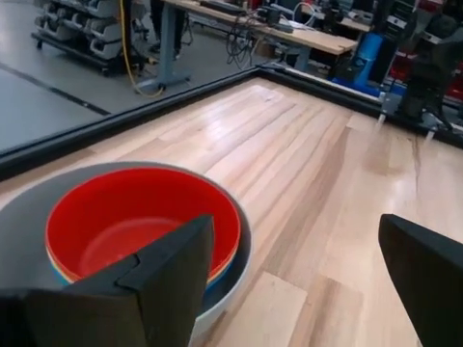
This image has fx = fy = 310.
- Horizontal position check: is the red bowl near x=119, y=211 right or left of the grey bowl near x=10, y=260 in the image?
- Right
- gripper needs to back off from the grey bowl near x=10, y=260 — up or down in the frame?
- Up
